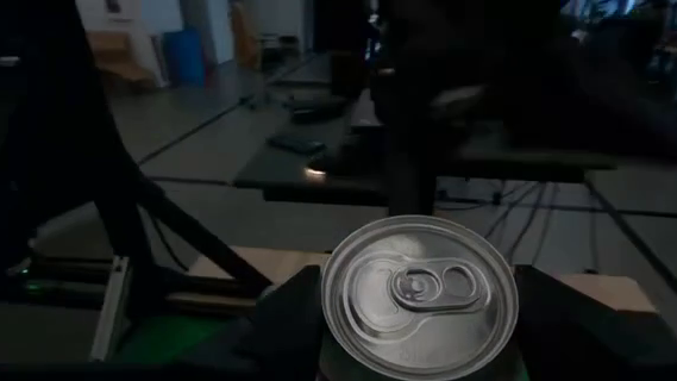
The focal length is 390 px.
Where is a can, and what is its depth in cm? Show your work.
Pixel: (421, 362)
Opposite edges: (326, 322), (515, 322)
Apparent span = 515 - 326 = 189 px
Actual span ~ 4.5 cm
Depth = focal length * actual span / apparent span = 390 * 4.5 / 189 = 9.3 cm
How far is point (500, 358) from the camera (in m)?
0.093
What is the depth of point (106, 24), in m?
4.593
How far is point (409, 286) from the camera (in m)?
0.100
